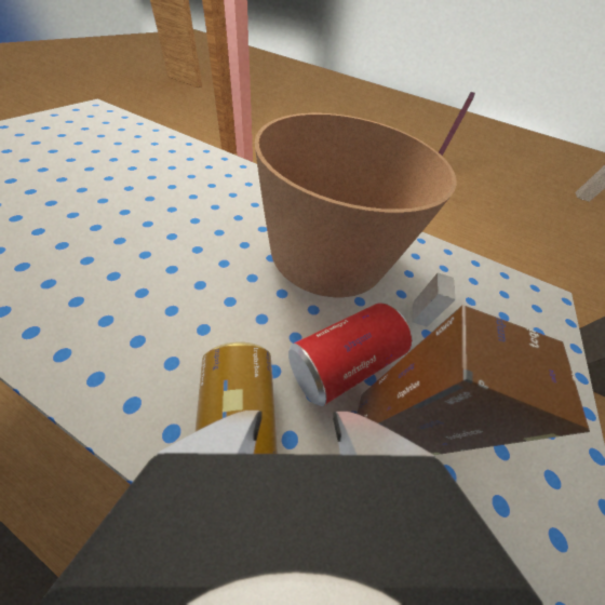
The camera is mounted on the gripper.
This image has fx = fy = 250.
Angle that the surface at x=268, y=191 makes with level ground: 82°
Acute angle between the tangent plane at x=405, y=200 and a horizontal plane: 82°
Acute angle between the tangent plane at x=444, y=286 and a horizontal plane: 1°
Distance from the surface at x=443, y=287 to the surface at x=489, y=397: 213 mm
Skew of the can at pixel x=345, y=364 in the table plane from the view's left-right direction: 31°
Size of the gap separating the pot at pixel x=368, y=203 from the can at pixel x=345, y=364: 38 mm
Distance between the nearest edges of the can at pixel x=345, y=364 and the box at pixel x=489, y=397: 8 mm
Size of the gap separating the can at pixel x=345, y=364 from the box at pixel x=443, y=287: 60 mm
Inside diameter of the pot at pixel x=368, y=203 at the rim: 220 mm
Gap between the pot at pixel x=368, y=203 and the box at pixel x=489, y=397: 114 mm
